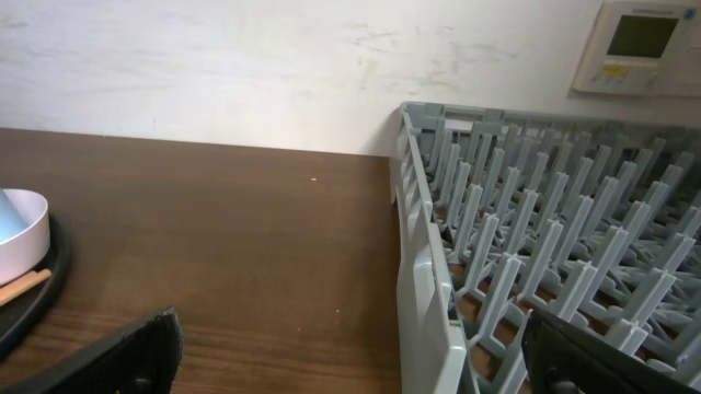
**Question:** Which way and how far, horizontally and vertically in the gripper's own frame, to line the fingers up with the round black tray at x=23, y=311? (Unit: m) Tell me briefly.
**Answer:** It's 0.268 m left and 0.136 m down.

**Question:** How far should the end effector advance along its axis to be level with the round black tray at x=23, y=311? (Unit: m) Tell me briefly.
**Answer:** The round black tray: 0.151 m.

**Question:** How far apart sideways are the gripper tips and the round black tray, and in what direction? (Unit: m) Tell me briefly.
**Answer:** Should be 0.268 m left.

